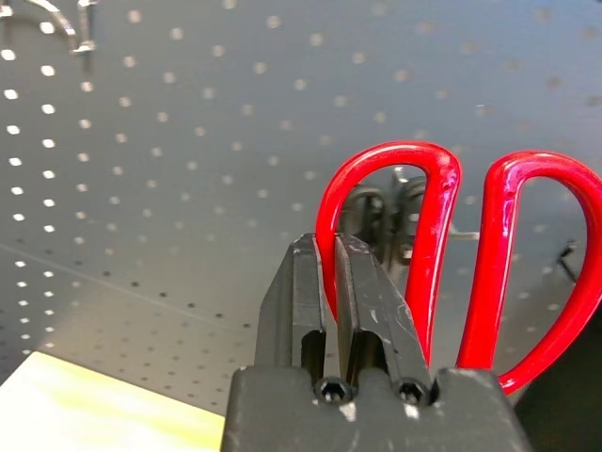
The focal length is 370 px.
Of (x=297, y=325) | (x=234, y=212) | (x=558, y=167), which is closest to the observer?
(x=297, y=325)

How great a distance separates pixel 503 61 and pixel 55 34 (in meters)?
0.245

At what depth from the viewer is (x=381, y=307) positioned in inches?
3.34

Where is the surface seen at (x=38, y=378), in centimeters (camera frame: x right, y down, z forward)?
(-24.5, 14.3, 34.5)

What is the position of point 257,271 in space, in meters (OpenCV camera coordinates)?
(-0.031, 0.034, 0.275)

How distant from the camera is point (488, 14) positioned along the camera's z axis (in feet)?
0.587

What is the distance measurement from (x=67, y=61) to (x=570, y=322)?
274 millimetres

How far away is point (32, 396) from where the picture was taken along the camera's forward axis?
1.088ft

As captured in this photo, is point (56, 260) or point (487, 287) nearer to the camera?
point (487, 287)

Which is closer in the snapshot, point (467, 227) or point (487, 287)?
point (487, 287)

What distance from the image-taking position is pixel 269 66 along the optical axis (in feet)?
0.667

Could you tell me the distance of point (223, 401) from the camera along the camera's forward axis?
0.361 metres

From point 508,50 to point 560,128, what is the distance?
53 millimetres

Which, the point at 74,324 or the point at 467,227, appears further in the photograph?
the point at 74,324

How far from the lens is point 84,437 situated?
0.321m

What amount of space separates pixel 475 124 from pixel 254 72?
0.126 meters

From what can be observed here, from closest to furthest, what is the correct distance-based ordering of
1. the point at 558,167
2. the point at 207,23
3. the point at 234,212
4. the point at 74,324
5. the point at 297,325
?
the point at 297,325 → the point at 558,167 → the point at 207,23 → the point at 234,212 → the point at 74,324

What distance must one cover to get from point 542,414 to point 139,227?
27.7 centimetres

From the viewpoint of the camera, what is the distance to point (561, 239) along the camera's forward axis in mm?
231

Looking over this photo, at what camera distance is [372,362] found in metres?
0.078

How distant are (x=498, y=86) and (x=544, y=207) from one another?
8.2 cm

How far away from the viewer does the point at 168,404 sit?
367 millimetres

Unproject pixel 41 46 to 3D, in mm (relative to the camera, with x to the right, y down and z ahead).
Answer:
(-149, -104, 214)
